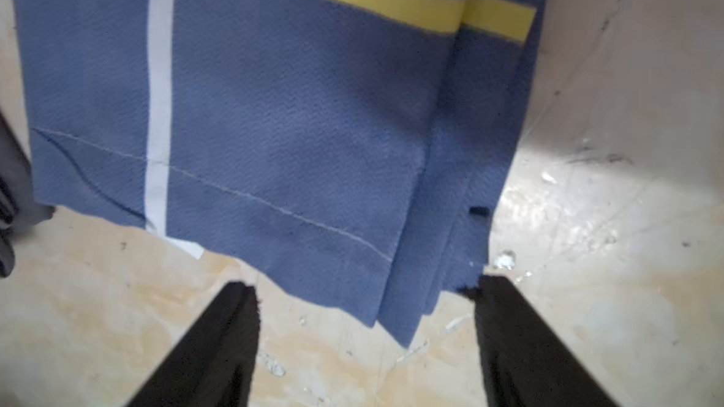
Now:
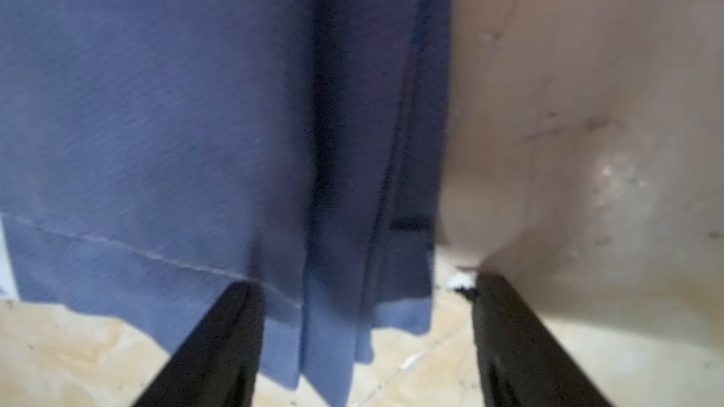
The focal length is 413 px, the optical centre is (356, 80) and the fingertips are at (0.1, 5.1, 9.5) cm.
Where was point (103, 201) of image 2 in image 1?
[255, 166]
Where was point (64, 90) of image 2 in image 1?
[249, 85]
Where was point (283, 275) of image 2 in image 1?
[383, 236]
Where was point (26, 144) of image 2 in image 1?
[208, 119]
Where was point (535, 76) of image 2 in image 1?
[578, 122]
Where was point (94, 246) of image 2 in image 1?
[239, 199]
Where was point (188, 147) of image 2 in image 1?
[330, 136]
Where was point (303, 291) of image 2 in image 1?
[396, 249]
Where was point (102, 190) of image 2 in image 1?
[257, 159]
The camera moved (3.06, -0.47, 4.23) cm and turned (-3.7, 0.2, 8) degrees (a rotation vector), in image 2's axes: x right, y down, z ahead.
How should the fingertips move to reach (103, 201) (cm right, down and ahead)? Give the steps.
Same point in image 1: (255, 166)
Lens distortion: small
Without the rotation = (255, 166) rotated by (3.7, -0.2, -8) degrees = (266, 152)
Disparity in x = 266 - 103 = 163 px
Pixels from centre = 266 - 356 = -90 px
Depth = (focal length * move right - pixels from centre * move ahead) / disparity = (413 * 3.06 - (-90) * 4.23) / 163 = (1263.78 - (-380.7)) / 163 = 1644.48 / 163 = 10.1 cm
Right of the camera ~ -6.2 cm
Down from the camera ~ 2.8 cm
From the fingertips = (right, down, depth) - fingertips = (-6.2, 2.8, 10.1) - (0.1, 5.1, 9.5) = (-6.3, -2.3, 0.6) cm
Would the fingertips close on that exact spot? no
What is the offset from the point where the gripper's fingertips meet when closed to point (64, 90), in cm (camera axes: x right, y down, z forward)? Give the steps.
Same point in image 1: (249, 85)
Lens distortion: small
Without the rotation = (249, 85) rotated by (3.7, -0.2, -8) degrees = (247, 73)
Disparity in x = 247 - 64 = 183 px
Pixels from centre = 247 - 356 = -109 px
Depth = (focal length * move right - pixels from centre * move ahead) / disparity = (413 * 3.06 - (-109) * 4.23) / 183 = (1263.78 - (-461.07)) / 183 = 1724.85 / 183 = 9.4 cm
Right of the camera = (x - centre x) * depth / focal length = (64 - 356) * 9.4 / 413 = -6.6 cm
Down from the camera = (y - centre y) * depth / focal length = (90 - 80) * 9.4 / 413 = 0.2 cm
From the fingertips = (right, down, depth) - fingertips = (-6.6, 0.2, 9.4) - (0.1, 5.1, 9.5) = (-6.7, -4.9, -0.1) cm
Would the fingertips close on that exact spot? no
